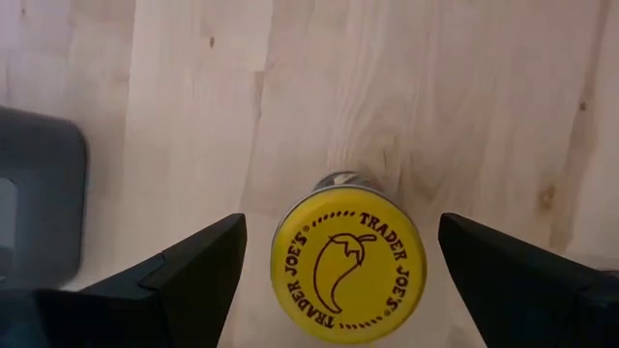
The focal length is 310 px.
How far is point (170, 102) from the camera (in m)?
0.206
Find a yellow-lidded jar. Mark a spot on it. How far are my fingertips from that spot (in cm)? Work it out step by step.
Where the fingertips would meet: at (341, 232), depth ≈ 11.0 cm
Yellow-lidded jar: at (348, 275), depth ≈ 9.0 cm
Forward = object depth - fingertip depth = 9.0 - 11.0 = -2.0 cm
Right of the fingertips ≈ 0.0 cm
Down from the fingertips ≈ 0.9 cm
Distance = √(forward² + right² + down²) = √((-2.0)² + 0.0² + 0.9²) = 2.2 cm
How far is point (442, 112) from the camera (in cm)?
18.8
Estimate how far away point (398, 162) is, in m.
0.193
